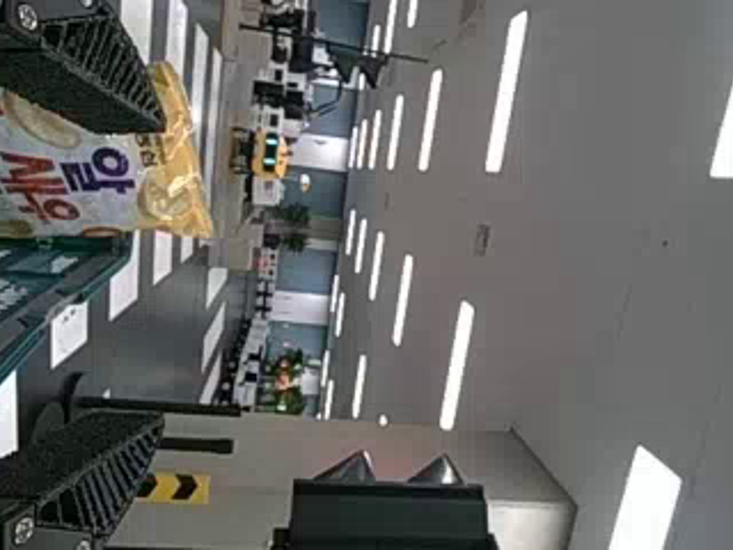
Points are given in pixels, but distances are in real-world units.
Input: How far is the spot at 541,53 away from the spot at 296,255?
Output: approx 10.15 meters
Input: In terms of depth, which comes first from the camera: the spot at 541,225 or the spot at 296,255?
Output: The spot at 541,225.
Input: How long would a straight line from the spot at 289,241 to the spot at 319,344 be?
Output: Around 2.85 meters, point to point.
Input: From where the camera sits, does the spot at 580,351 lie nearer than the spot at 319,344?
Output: Yes.
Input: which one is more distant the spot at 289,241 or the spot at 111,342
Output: The spot at 289,241, by depth.
